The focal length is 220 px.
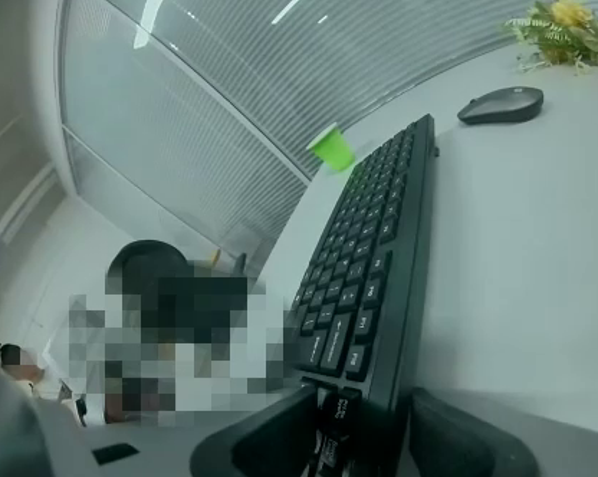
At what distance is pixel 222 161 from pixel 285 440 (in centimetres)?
114.3

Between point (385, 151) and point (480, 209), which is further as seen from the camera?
point (385, 151)

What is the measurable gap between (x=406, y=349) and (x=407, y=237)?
6.1 cm

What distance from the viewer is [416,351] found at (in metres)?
0.08

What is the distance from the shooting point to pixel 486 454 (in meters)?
0.02

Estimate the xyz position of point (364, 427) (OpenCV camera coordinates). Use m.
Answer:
(0.023, 0.077, 0.066)

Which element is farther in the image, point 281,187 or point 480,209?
point 281,187

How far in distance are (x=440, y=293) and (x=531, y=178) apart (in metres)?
0.11

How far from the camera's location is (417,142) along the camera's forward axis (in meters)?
0.16

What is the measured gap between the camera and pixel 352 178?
0.22 meters

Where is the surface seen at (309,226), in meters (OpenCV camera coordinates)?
(0.016, -0.019, 0.344)

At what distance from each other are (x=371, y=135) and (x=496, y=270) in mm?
430

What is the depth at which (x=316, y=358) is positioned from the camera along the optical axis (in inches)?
4.14

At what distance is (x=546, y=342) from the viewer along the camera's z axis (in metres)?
0.04

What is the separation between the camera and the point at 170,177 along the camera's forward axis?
1256 mm

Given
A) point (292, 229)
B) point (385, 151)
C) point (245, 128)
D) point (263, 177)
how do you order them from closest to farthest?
point (385, 151), point (292, 229), point (245, 128), point (263, 177)

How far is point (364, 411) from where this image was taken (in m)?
0.07

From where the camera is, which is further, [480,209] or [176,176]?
[176,176]

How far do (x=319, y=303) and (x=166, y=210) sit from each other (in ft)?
5.55

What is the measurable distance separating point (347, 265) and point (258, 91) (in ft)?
2.79

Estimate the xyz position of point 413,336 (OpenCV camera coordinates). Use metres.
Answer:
(0.050, 0.043, 0.080)

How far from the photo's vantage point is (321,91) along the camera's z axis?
672 millimetres

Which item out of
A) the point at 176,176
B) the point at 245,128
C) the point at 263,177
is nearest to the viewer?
the point at 245,128
